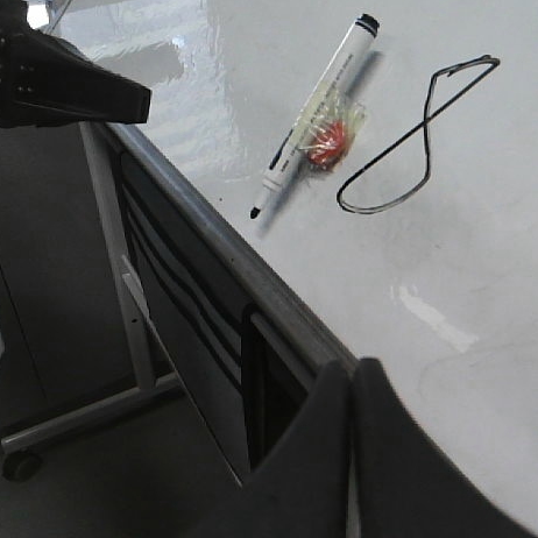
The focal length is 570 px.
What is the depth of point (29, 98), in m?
0.314
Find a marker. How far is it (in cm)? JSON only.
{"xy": [347, 61], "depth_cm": 33.5}
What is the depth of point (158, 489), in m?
1.144
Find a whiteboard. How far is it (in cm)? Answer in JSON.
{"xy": [533, 302], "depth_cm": 23.9}
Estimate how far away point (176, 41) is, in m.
0.547
